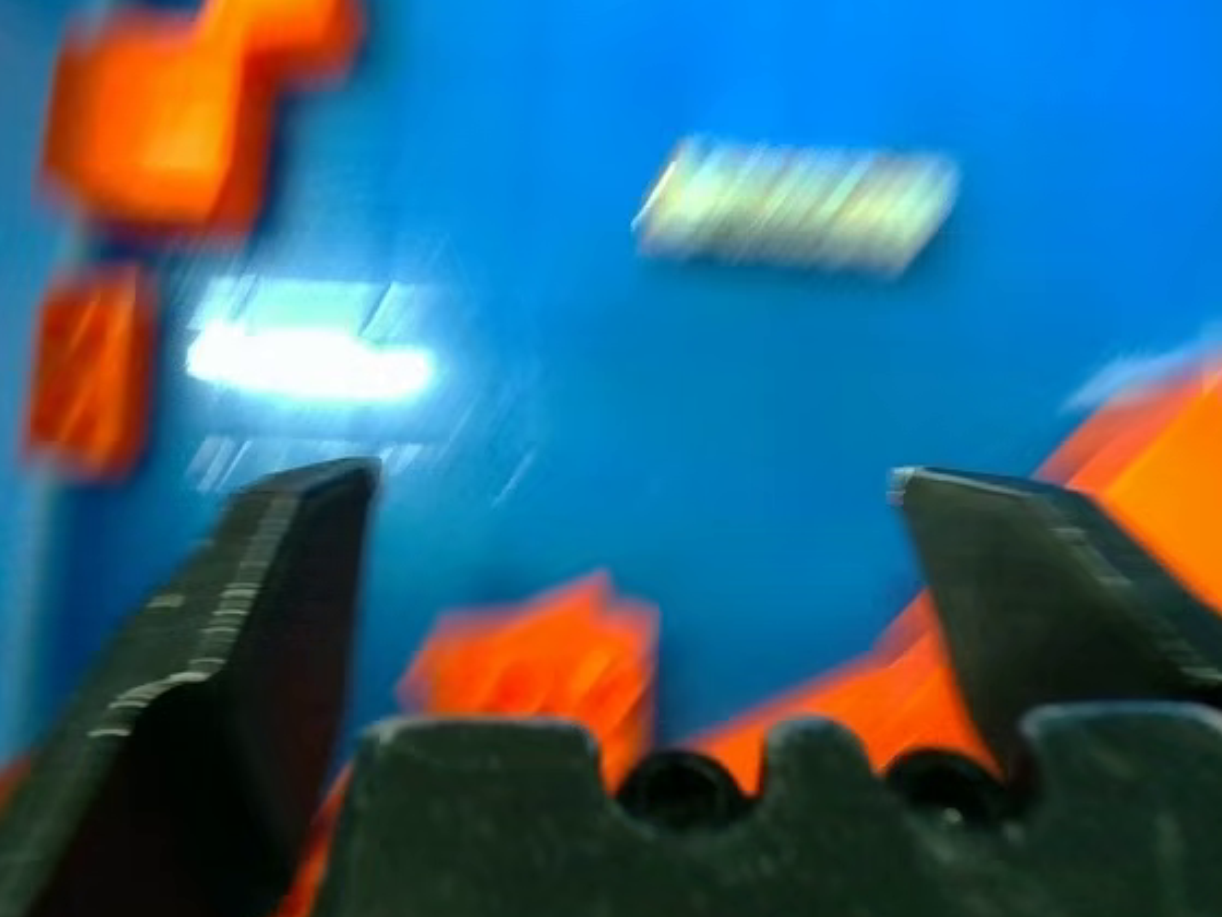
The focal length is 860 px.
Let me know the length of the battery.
5.3 cm
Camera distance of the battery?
14.0 cm
